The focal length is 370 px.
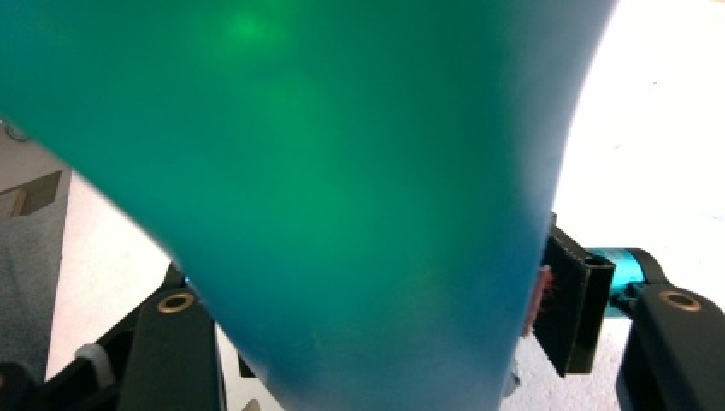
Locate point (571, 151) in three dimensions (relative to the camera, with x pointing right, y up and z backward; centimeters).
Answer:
(12.1, 3.1, -21.3)

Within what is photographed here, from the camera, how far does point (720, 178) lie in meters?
0.18

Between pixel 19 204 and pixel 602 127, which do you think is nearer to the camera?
pixel 602 127

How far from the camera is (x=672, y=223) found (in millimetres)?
172

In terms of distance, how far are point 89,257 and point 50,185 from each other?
1.71 metres

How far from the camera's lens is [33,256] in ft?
1.14

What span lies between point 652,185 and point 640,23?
183 millimetres

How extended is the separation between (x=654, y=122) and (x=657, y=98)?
2.6 centimetres

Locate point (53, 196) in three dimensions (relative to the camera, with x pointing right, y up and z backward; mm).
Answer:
(-1224, 35, -1464)

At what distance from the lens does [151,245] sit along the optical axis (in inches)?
8.74

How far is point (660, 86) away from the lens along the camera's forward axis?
237 mm

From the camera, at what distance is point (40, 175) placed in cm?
158.3

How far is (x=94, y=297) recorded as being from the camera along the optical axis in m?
0.20

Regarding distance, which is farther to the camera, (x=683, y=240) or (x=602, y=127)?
(x=602, y=127)

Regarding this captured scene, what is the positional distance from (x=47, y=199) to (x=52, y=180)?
0.12m

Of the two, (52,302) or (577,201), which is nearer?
(577,201)

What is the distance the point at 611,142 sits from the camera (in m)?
0.21

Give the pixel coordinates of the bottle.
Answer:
[342, 172]
